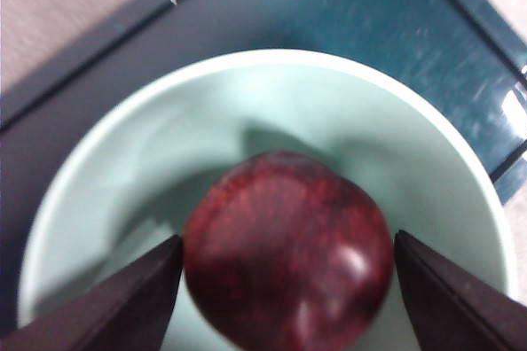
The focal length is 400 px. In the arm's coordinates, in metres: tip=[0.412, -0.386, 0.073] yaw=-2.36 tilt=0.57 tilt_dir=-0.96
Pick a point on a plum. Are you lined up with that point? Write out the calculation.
Plum: at (288, 254)
Going straight down, the gripper lands at: (293, 244)
Offset right in the image ≈ -0.004 m
Offset up in the image ≈ -0.001 m
Image right, in the arm's axes = (cos(yaw), sin(yaw)) = (cos(-2.36), sin(-2.36)) = (-0.710, -0.704)
Image up, in the arm's axes = (-sin(yaw), cos(yaw)) = (0.704, -0.710)
Move = offset right * image right + offset up * image up = -0.004 * (-0.710, -0.704) + (-0.001) * (0.704, -0.710) = (0.002, 0.004) m
Goal = tip + move = (0.412, -0.386) + (0.002, 0.004) = (0.414, -0.382) m
Length of the move = sqrt(0.002^2 + 0.004^2) = 0.004 m
Lined up (within 0.02 m)? 0.004 < 0.02, so yes
